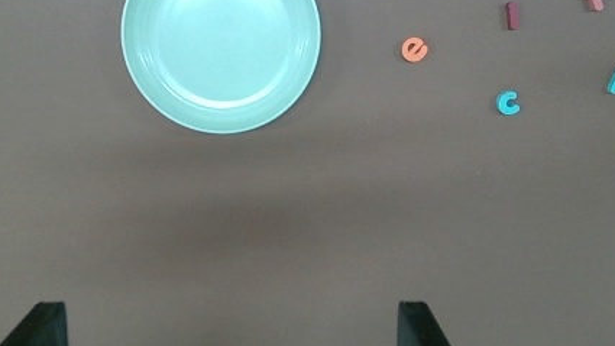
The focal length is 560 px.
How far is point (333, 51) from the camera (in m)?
0.584
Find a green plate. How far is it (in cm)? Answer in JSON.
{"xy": [222, 16], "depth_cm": 57.0}
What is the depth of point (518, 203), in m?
0.617
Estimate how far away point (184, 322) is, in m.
0.633
